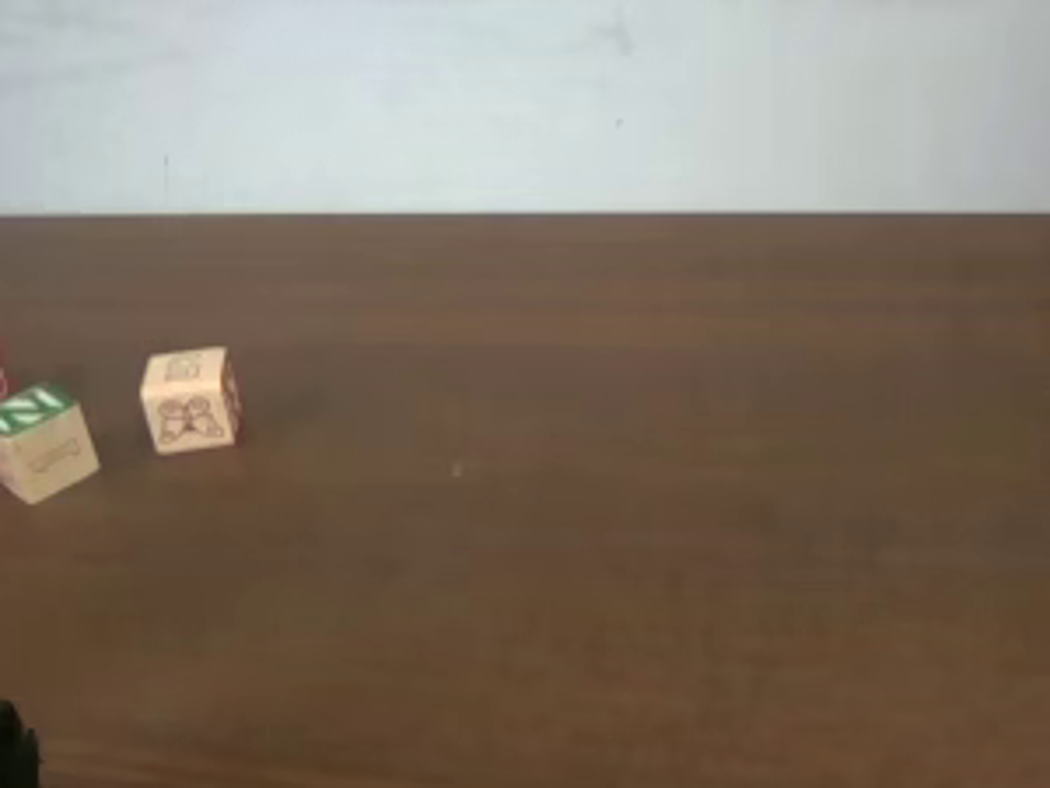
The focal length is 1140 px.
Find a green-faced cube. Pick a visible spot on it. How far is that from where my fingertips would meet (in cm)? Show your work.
Where the fingertips would meet: at (568, 764), depth ~ 9.5 cm
Green-faced cube: at (33, 425), depth ~ 41.8 cm
Ahead = object depth - fingertip depth = 41.8 - 9.5 = 32.3 cm
Right of the fingertips ~ -19.9 cm
Down from the fingertips ~ -0.6 cm
Distance = sqrt(ahead**2 + right**2 + down**2) = sqrt(32.3**2 + (-19.9)**2 + (-0.6)**2) = 37.9 cm
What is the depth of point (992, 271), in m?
0.55
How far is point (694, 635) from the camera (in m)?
0.35
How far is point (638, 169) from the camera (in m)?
0.62
